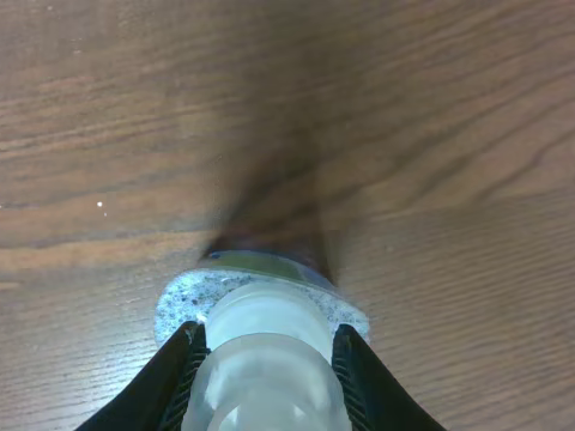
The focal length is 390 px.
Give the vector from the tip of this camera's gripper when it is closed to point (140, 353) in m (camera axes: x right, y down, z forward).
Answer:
(-0.083, 0.049, 0.135)

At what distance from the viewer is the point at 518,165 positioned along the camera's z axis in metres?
0.247

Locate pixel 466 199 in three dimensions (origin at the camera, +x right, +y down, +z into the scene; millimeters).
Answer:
(110, -10, 245)

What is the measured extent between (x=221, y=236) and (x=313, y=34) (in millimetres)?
136

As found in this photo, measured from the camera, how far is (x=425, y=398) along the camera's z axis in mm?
243

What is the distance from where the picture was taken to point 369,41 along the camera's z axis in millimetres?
241

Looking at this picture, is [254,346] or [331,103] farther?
[331,103]

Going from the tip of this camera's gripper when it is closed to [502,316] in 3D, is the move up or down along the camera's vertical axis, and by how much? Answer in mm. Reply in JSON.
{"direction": "down", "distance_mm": 28}

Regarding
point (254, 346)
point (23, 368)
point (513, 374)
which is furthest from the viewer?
point (513, 374)

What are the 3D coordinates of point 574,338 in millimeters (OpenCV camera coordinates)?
(177, 76, 249)

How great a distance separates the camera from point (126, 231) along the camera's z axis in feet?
0.753

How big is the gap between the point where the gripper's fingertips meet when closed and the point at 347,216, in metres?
0.154

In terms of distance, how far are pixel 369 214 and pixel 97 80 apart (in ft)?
0.605

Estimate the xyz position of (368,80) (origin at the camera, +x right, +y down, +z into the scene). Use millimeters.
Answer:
(49, -83, 241)

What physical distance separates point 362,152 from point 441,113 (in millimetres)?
55

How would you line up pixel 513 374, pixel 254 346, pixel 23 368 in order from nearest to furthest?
1. pixel 254 346
2. pixel 23 368
3. pixel 513 374

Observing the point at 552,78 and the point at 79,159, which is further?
the point at 552,78

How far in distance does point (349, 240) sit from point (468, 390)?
11.9cm

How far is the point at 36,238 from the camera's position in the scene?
22.6cm

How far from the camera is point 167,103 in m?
0.232

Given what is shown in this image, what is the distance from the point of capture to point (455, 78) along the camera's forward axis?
0.803 feet

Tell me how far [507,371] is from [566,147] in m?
0.144

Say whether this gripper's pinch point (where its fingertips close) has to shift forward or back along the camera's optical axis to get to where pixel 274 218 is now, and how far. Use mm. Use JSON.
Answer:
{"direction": "forward", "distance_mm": 141}

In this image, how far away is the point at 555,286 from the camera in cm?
24.9

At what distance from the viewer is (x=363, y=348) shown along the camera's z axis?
0.081m
